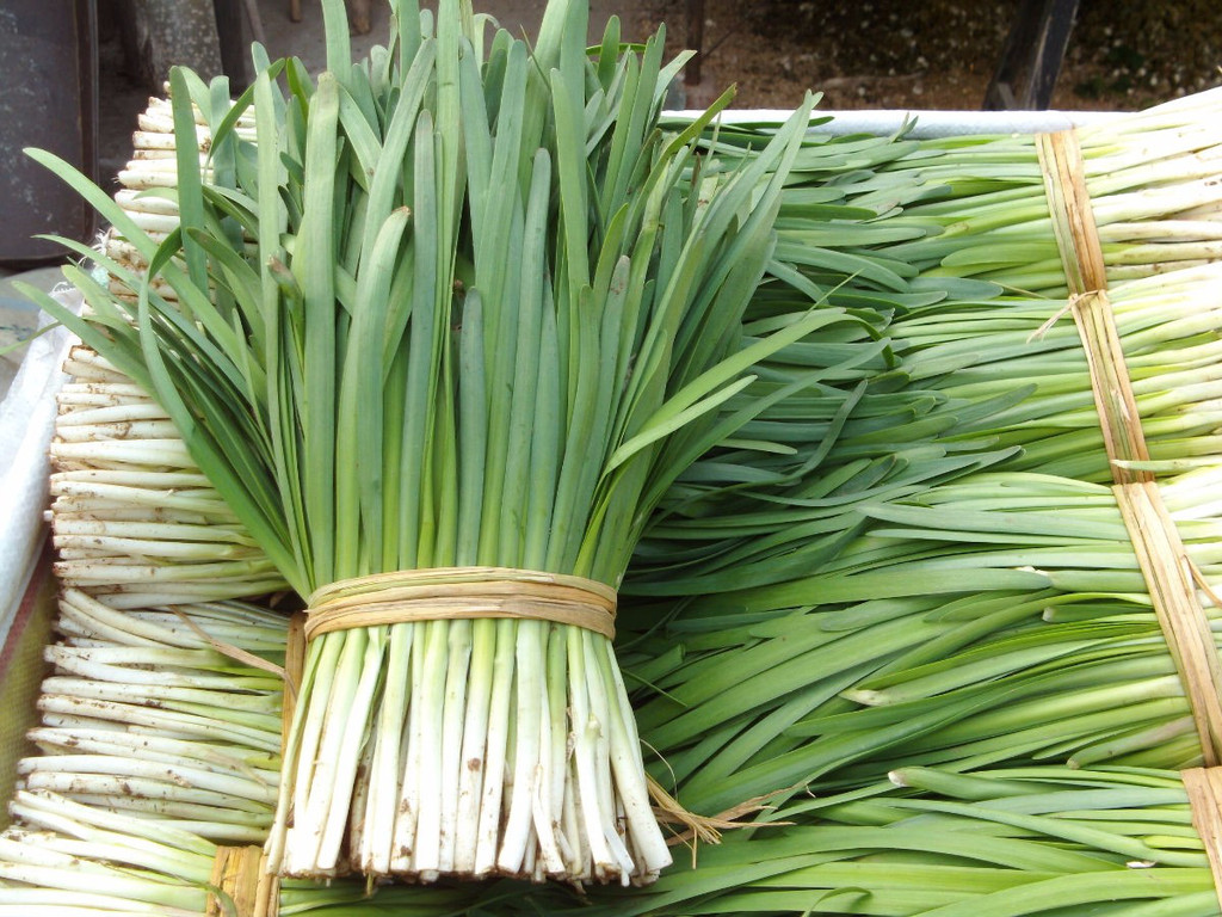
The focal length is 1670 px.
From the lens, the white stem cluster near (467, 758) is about 57.9 centimeters away.
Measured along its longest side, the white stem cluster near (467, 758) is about 12.5 centimeters.
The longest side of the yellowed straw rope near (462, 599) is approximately 11.0 centimeters.
